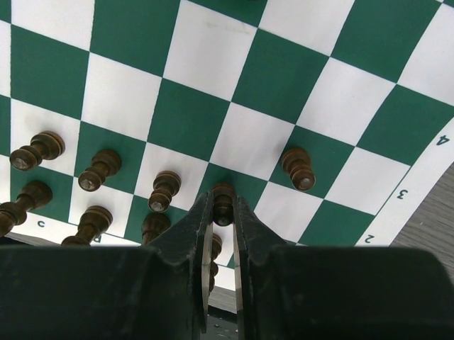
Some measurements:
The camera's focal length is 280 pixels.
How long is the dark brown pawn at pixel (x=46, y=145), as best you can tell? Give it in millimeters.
28 millimeters

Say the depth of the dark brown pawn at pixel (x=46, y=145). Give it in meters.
0.15 meters

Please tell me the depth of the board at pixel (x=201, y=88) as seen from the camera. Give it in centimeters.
14 centimeters

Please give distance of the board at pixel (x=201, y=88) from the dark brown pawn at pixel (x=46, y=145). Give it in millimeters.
88 millimeters

